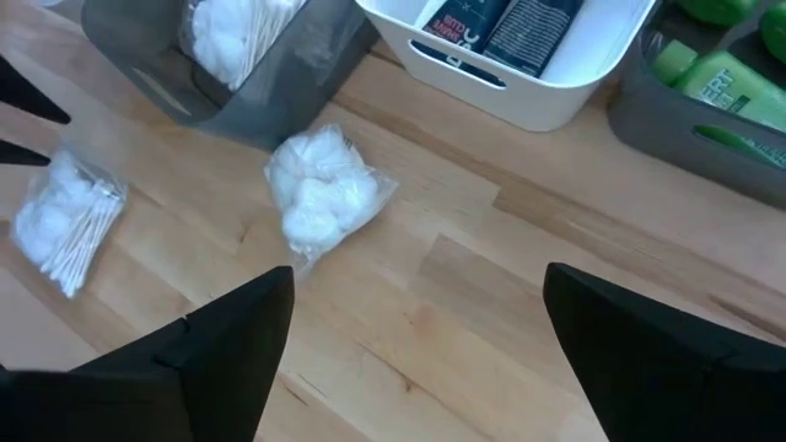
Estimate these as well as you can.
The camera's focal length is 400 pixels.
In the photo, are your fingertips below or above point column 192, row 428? above
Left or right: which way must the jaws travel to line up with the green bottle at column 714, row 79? right
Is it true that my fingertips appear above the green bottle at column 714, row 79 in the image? no
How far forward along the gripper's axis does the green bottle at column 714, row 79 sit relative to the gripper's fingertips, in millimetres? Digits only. 116
